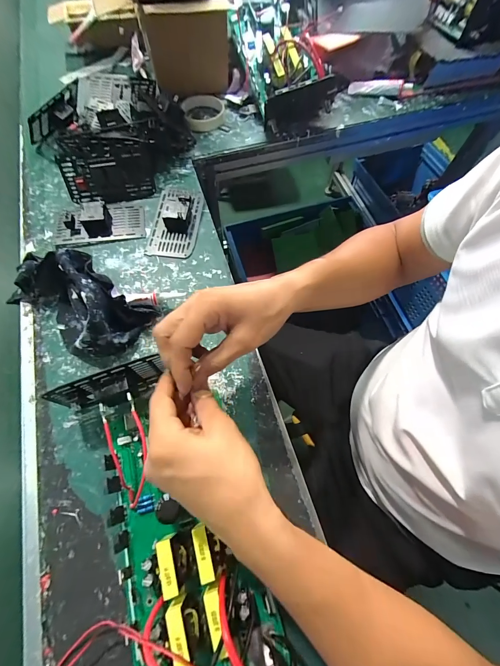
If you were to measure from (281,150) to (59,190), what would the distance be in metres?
0.401

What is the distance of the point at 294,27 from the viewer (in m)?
0.532

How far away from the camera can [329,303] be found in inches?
13.41

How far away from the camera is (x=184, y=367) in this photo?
23.1 centimetres

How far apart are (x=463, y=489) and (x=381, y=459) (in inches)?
4.19

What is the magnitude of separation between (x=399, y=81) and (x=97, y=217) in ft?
2.092

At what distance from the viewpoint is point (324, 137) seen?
1.836 ft

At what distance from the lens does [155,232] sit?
442 millimetres

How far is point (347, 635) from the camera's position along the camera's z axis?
0.642 feet

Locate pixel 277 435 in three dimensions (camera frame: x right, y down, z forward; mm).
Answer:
(32, 119, 333)

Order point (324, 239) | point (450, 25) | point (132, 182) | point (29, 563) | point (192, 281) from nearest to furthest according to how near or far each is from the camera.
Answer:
point (29, 563), point (192, 281), point (132, 182), point (450, 25), point (324, 239)

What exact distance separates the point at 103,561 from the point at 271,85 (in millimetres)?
738

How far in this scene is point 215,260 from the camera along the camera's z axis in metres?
0.431

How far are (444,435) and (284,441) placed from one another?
163 mm

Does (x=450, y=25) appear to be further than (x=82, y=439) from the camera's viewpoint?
Yes

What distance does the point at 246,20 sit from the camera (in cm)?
54.2

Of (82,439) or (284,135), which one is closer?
(82,439)

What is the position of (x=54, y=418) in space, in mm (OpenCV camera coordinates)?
(-226, 100, 333)

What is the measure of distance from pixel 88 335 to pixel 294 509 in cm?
29.7

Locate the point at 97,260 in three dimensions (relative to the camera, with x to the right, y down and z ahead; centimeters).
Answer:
(-22.4, -10.7, 42.2)

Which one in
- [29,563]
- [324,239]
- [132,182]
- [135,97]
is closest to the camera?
[29,563]

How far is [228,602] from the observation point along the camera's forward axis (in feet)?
0.799

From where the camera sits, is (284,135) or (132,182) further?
(284,135)
